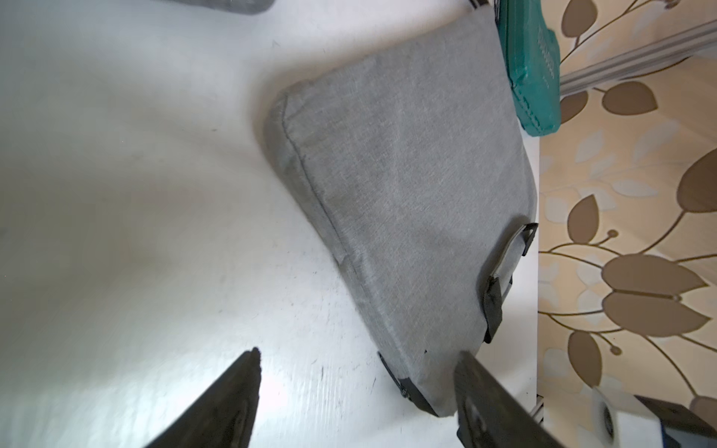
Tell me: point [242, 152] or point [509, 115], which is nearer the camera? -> Point [242, 152].
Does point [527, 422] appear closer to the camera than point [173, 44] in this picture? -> Yes.
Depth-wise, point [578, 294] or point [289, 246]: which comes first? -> Point [289, 246].
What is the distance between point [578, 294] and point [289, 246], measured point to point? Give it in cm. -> 70.2 cm.
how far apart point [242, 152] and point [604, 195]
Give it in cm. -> 75.6 cm.
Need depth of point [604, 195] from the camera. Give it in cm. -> 56.7 cm.
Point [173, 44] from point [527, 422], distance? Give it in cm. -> 20.1 cm.
